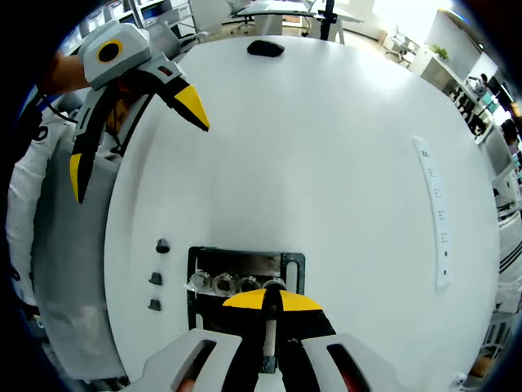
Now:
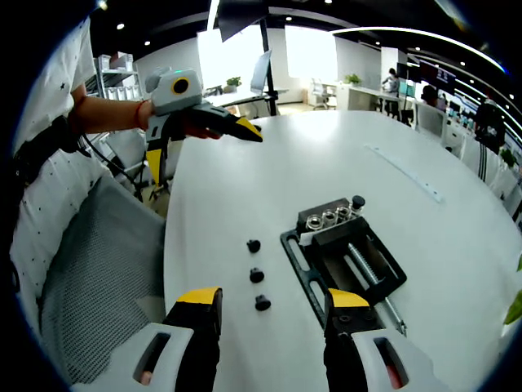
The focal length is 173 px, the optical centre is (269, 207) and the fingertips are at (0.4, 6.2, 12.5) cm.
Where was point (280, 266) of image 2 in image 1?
[179, 282]
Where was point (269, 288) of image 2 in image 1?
[164, 296]
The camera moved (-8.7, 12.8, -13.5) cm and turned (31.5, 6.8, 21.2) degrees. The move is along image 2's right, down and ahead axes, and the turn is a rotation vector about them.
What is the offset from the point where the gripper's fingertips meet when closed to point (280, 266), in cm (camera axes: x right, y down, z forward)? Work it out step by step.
In image 1: (179, 282)
Lens distortion: too large to triangulate
Depth by eye: about 21.9 cm
Right of the camera: about 1.6 cm
Down from the camera: about 7.7 cm
Offset = (right, down, depth) - fingertips = (1.6, 7.7, 21.9) - (0.4, 6.2, 12.5) = (1.2, 1.5, 9.4) cm
Would the fingertips close on that exact spot? no
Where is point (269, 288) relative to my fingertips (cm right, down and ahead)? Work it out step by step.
In image 1: (164, 296)
Lens distortion: too large to triangulate
Depth by eye: about 19.8 cm
Right of the camera: about 0.1 cm
Down from the camera: about 10.0 cm
Offset = (right, down, depth) - fingertips = (0.1, 10.0, 19.8) - (0.4, 6.2, 12.5) = (-0.3, 3.8, 7.3) cm
Would the fingertips close on that exact spot? no
